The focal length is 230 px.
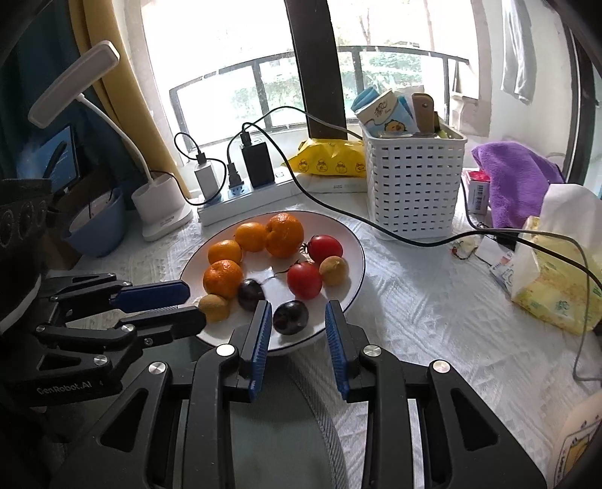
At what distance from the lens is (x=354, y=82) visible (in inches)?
55.26

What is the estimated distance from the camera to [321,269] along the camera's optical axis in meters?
0.19

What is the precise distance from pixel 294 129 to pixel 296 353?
5.991ft

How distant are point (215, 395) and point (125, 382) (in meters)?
0.19

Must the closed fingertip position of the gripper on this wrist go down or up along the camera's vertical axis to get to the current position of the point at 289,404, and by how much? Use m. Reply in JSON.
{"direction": "down", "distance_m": 0.074}

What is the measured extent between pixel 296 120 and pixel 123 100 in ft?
5.40

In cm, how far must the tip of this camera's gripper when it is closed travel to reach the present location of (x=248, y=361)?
5.9

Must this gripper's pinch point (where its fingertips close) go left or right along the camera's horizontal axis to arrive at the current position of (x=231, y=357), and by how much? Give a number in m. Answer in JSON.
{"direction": "left", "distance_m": 0.025}

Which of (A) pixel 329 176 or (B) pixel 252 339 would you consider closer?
(B) pixel 252 339

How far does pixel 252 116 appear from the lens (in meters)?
1.61

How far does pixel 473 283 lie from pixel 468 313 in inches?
1.46

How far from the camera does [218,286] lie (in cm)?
19.1

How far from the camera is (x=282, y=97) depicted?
1.51m

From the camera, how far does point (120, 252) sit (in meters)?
0.33

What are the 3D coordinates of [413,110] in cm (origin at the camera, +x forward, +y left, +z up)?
(17.6, -11.2, 13.1)

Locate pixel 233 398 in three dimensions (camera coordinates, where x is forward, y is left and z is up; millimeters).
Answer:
(65, 22, -52)

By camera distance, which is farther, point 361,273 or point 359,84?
point 359,84

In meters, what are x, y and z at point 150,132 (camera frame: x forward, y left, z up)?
(0.311, 0.260, 0.199)

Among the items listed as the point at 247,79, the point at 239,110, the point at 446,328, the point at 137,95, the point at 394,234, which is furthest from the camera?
the point at 239,110

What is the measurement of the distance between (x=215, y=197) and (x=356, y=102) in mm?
246

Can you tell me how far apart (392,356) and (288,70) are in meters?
1.86

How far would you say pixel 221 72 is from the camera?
1.34 metres

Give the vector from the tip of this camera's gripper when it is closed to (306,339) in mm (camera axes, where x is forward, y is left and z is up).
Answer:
(10, -4, -23)

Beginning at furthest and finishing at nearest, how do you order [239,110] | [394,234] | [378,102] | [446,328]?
[239,110] → [394,234] → [378,102] → [446,328]

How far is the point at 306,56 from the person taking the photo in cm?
28.0

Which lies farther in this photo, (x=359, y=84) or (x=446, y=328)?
(x=359, y=84)

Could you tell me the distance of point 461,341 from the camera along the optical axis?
0.14 meters
